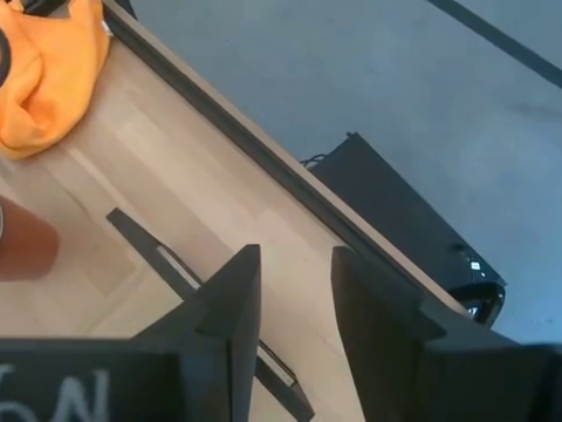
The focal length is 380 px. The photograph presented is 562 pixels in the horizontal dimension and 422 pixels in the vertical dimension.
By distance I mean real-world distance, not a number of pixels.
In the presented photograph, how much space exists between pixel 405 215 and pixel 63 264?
0.669 m

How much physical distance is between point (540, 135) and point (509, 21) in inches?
21.01

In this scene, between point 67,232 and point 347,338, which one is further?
point 67,232

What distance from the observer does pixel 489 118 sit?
1.515m

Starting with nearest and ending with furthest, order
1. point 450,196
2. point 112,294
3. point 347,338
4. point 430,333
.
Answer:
point 430,333 → point 347,338 → point 112,294 → point 450,196

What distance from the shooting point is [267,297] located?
431 mm

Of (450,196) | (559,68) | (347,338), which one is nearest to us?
(347,338)

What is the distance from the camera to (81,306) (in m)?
0.422

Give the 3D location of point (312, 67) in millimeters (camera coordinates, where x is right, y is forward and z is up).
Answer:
(126, 1575, 592)

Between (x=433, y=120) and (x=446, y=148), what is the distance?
0.125 metres

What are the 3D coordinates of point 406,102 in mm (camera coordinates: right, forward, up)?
(497, 1532, 429)

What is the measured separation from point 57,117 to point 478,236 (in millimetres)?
1354

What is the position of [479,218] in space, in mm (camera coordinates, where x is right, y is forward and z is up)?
(709, 1396, -27)

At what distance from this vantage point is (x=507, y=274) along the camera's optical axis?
4.391ft

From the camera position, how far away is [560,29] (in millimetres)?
1634

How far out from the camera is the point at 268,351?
41.1cm

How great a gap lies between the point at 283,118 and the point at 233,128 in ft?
3.457

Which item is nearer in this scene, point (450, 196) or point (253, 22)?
point (450, 196)

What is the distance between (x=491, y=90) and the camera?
155.1 centimetres

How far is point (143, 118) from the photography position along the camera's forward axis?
49.2cm

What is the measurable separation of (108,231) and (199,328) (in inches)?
17.06

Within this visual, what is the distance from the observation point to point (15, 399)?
1.38 inches

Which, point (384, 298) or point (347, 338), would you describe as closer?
point (384, 298)
